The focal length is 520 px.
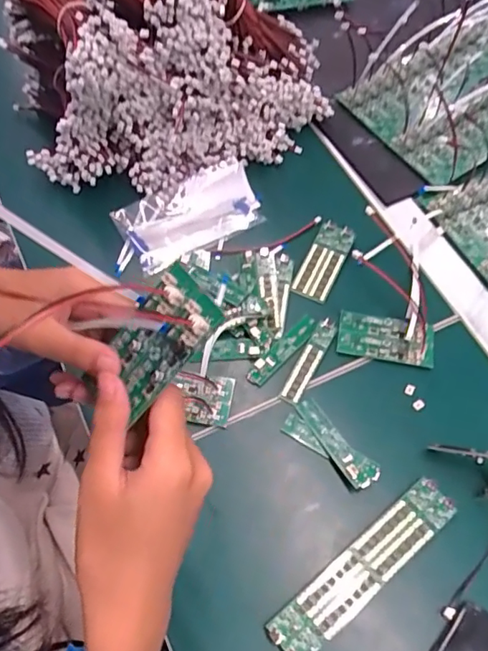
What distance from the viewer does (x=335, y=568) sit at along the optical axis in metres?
0.378

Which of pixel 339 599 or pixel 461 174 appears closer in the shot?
pixel 339 599

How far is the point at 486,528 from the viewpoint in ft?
1.301

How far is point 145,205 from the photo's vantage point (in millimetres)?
529

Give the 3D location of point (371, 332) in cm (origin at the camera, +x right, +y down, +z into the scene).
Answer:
(11.3, 0.7, 47.3)

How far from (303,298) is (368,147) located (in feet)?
0.672

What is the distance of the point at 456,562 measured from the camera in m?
0.386

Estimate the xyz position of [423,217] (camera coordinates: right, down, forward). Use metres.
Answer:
(0.176, -0.105, 0.530)

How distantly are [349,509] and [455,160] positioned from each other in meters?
0.378

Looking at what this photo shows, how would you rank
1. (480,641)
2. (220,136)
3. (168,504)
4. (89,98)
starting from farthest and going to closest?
(220,136) → (89,98) → (480,641) → (168,504)

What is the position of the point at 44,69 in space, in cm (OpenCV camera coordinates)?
(-20.2, -25.8, 53.7)

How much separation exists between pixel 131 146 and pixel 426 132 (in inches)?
12.00

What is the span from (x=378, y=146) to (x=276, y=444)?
34.7 cm

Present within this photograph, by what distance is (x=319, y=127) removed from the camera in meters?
0.590

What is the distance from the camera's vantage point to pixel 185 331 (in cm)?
24.8

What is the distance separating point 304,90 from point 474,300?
0.274 meters

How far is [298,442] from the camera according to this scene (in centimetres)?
42.9

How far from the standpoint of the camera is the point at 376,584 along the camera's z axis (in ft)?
1.228

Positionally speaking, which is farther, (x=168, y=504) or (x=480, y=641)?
(x=480, y=641)

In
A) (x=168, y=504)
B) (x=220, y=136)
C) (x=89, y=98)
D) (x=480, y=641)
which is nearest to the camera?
(x=168, y=504)

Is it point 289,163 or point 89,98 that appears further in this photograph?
point 289,163

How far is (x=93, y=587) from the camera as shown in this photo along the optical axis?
0.772 feet

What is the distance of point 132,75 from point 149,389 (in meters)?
0.345
